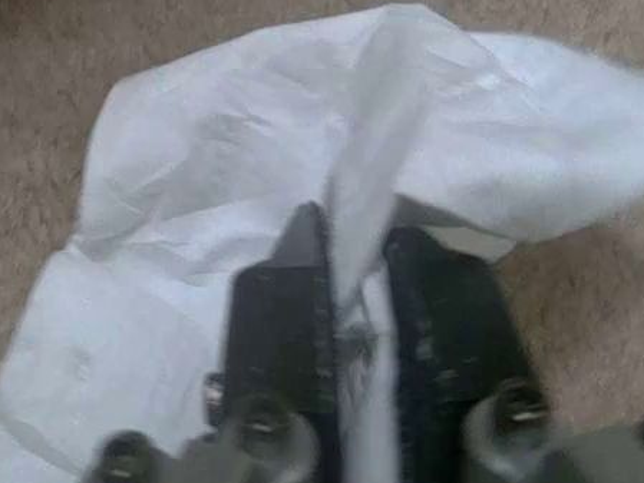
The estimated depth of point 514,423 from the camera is 9.0 centimeters.
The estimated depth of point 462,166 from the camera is 12.5 centimeters.
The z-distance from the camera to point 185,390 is 11.8 centimeters.
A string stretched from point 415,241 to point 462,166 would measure 1.4 centimeters.
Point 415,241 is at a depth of 12.0 centimeters.
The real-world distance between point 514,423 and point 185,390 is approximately 5.5 centimeters.
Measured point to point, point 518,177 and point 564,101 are 1.8 centimeters apart.
